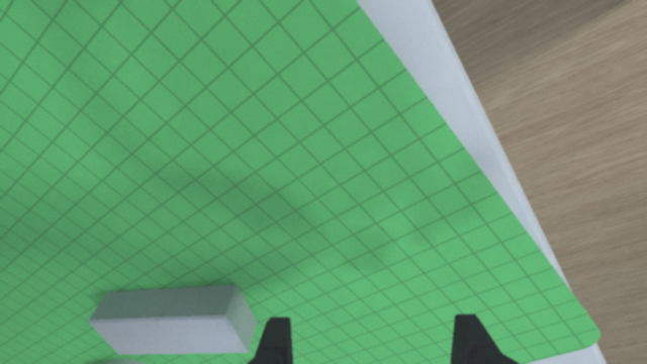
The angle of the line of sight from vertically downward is 38°.
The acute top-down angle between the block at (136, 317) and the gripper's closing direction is 13°.
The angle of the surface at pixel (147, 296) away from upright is 0°.
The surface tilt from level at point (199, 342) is 0°.
